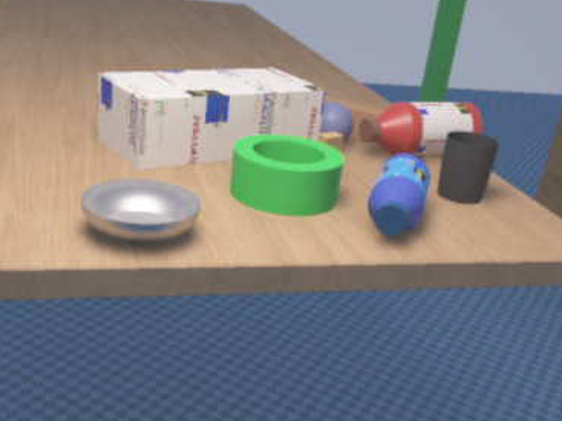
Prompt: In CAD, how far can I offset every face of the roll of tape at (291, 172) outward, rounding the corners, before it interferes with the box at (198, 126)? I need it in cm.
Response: 5.3 cm

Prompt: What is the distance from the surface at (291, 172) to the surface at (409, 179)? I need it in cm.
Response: 11.3 cm

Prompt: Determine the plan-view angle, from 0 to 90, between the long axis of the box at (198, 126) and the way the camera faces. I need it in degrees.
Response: 51°

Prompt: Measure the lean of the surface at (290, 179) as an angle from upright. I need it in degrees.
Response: 0°

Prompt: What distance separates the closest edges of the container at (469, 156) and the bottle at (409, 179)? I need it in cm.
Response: 4.0 cm

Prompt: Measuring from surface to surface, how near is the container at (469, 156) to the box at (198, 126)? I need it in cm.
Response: 16.4 cm

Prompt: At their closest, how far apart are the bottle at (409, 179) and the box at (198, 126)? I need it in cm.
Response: 14.9 cm

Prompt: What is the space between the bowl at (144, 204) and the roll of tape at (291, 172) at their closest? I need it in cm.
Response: 7.8 cm

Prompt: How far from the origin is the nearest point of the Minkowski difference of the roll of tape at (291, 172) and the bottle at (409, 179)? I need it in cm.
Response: 3.5 cm

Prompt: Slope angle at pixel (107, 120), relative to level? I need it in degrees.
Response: 90°

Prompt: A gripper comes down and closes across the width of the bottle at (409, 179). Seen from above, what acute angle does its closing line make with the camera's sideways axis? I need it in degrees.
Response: 11°

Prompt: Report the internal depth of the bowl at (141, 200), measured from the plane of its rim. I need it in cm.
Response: 2.5 cm

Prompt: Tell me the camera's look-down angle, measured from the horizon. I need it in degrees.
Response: 22°

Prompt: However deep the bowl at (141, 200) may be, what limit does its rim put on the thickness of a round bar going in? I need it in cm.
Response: 9.8 cm

